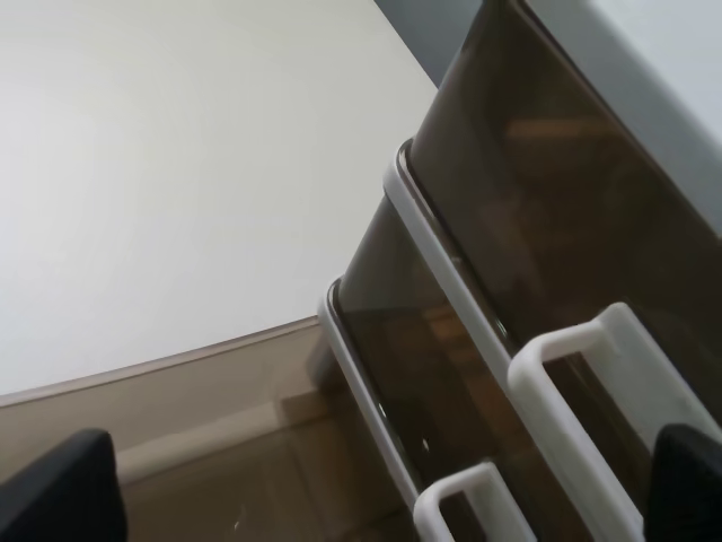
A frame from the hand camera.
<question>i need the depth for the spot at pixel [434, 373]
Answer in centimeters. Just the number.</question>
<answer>27</answer>
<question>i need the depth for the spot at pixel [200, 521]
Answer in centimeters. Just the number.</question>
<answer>34</answer>
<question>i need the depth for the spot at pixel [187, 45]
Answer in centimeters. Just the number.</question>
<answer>54</answer>
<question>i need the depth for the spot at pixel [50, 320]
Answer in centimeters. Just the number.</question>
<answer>38</answer>
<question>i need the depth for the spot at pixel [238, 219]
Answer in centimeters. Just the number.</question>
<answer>46</answer>
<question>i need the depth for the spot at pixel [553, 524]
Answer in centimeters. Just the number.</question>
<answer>23</answer>
